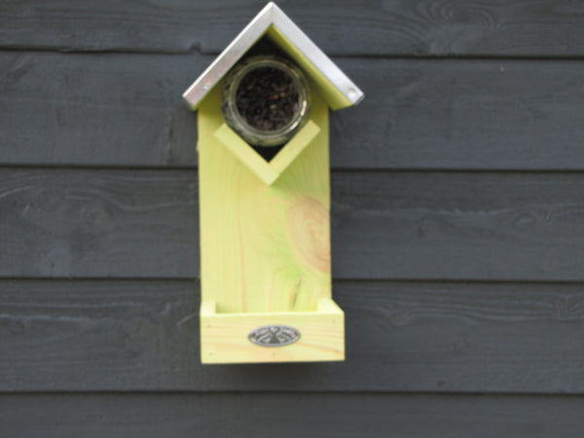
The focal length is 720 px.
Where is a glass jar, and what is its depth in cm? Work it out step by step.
Position in the image: (266, 100)
Edge pixels: (260, 55), (273, 145)
Apparent size = sqrt((273 - 260)^2 + (145 - 55)^2) = 91 px
Physical size: about 7.8 cm
Distance from the camera = focal length * physical size / apparent size = 720 * 7.8 / 91 = 61.7 cm
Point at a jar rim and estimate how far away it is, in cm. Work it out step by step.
Position in the image: (264, 133)
Edge pixels: (265, 145), (269, 56)
Apparent size = sqrt((269 - 265)^2 + (145 - 56)^2) = 89 px
Physical size: about 7.6 cm
Distance from the camera = focal length * physical size / apparent size = 720 * 7.6 / 89 = 61.5 cm
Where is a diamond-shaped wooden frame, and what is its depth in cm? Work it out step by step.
Position in the image: (257, 159)
Edge pixels: (228, 150), (310, 143)
Apparent size = sqrt((310 - 228)^2 + (150 - 143)^2) = 82 px
Physical size: about 6.9 cm
Distance from the camera = focal length * physical size / apparent size = 720 * 6.9 / 82 = 60.6 cm
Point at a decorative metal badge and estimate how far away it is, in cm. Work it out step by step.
Position in the image: (273, 336)
Edge pixels: (247, 337), (299, 335)
Apparent size = sqrt((299 - 247)^2 + (337 - 335)^2) = 52 px
Physical size: about 4.3 cm
Distance from the camera = focal length * physical size / apparent size = 720 * 4.3 / 52 = 59.5 cm
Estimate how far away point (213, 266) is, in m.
0.655
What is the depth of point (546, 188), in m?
0.677
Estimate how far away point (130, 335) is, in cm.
67.6
